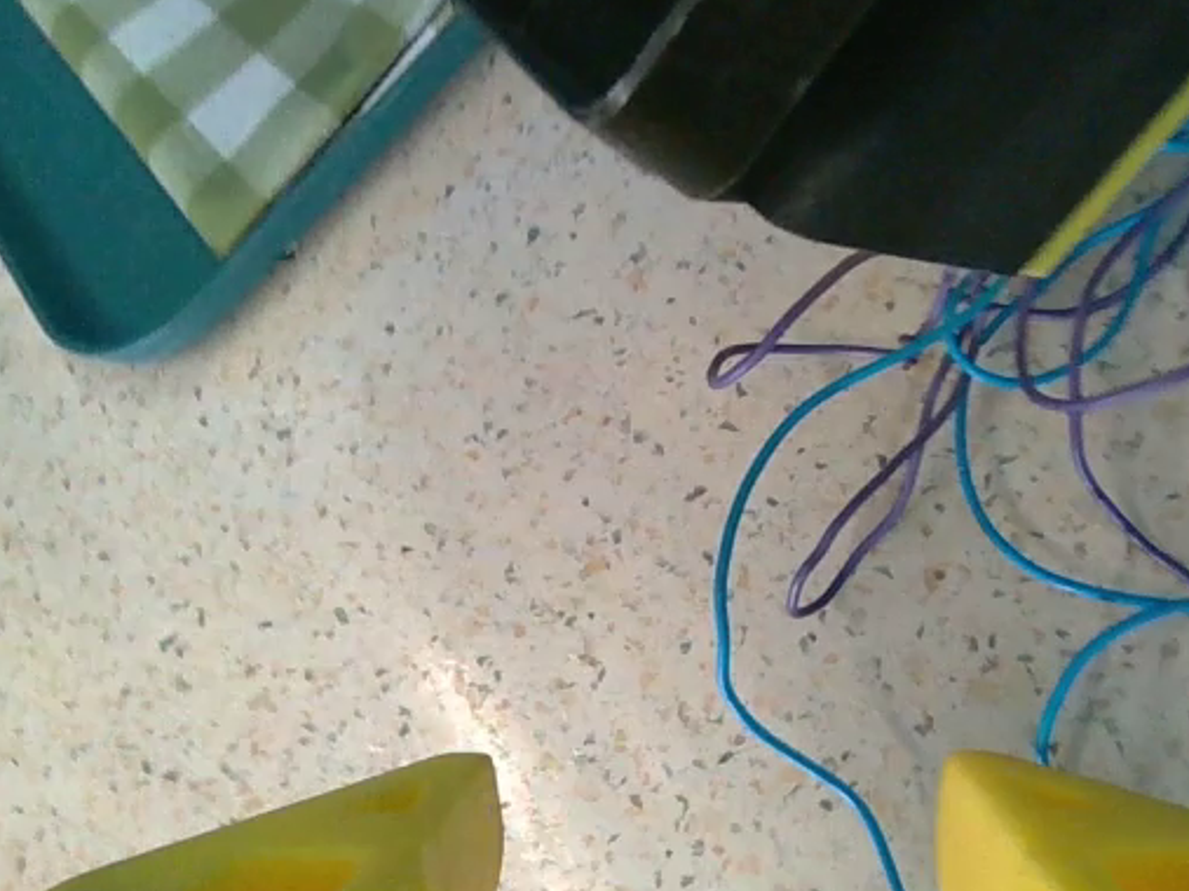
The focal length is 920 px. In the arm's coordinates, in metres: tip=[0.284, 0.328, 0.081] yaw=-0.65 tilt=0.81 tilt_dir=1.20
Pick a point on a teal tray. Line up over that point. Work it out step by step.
Teal tray: at (90, 261)
Spot straight below the gripper: (830, 777)
Gap right in the image ~ -0.187 m
Gap up in the image ~ 0.129 m
Image right, in the arm's axes = (cos(yaw), sin(yaw)) = (cos(-0.65), sin(-0.65)) = (0.796, -0.605)
Image up, in the arm's axes = (-sin(yaw), cos(yaw)) = (0.605, 0.796)
Move = gap right * image right + gap up * image up = -0.187 * (0.796, -0.605) + 0.129 * (0.605, 0.796) = (-0.071, 0.216) m
New position = tip + move = (0.284, 0.328) + (-0.071, 0.216) = (0.213, 0.544) m
Length of the move = sqrt((-0.071)**2 + 0.216**2) = 0.227 m
Lined up before the move (within 0.02 m)? 0.227 >= 0.02, so no
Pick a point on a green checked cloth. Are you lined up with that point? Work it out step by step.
Green checked cloth: at (207, 26)
Spot straight below the gripper: (830, 777)
Gap right in the image ~ -0.153 m
Gap up in the image ~ 0.190 m
Image right, in the arm's axes = (cos(yaw), sin(yaw)) = (cos(-0.65), sin(-0.65)) = (0.796, -0.605)
Image up, in the arm's axes = (-sin(yaw), cos(yaw)) = (0.605, 0.796)
Move = gap right * image right + gap up * image up = -0.153 * (0.796, -0.605) + 0.190 * (0.605, 0.796) = (-0.007, 0.244) m
New position = tip + move = (0.284, 0.328) + (-0.007, 0.244) = (0.277, 0.572) m
Length of the move = sqrt((-0.007)**2 + 0.244**2) = 0.244 m
Lined up (within 0.02 m)? 0.244 >= 0.02, so no
